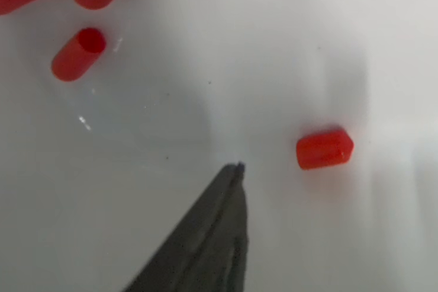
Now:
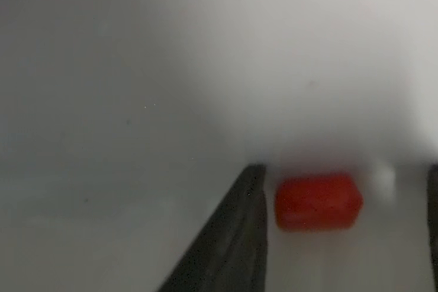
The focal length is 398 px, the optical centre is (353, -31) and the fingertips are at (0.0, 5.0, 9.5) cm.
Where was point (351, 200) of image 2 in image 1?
[346, 142]
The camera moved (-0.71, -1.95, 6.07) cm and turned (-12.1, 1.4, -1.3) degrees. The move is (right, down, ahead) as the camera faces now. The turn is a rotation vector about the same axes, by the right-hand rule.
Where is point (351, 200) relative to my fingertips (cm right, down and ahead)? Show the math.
Match in image 1: (346, 142)
Lens distortion: small
Without the rotation = (346, 142) rotated by (12.1, -1.4, 1.3) degrees = (334, 49)
Disparity in y = 49 - 200 = -151 px
Pixels from centre = 49 - (-31) = 80 px
Depth = (focal length * move down - pixels from centre * move ahead) / disparity = (398 * (-1.95) - 80 * 6.07) / (-151) = (-776.1 - 485.6) / (-151) = -1261.7 / (-151) = 8.4 cm
Right of the camera ~ 0.0 cm
Down from the camera ~ 4.5 cm
Offset = (right, down, depth) - fingertips = (0.0, 4.5, 8.4) - (0.0, 5.0, 9.5) = (0.0, -0.5, -1.1) cm
Between the fingers? yes
